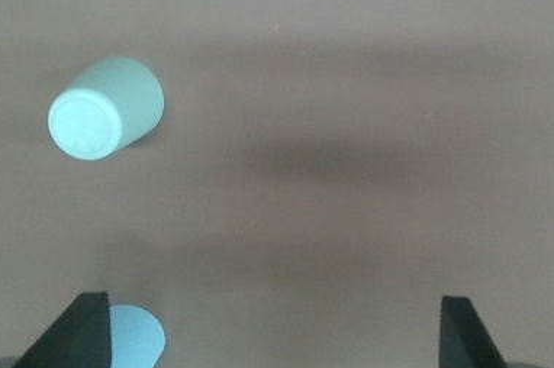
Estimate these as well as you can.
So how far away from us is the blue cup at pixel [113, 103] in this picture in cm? Maybe 41.8 centimetres.
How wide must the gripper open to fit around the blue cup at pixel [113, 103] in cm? My estimate is 6.7 centimetres.
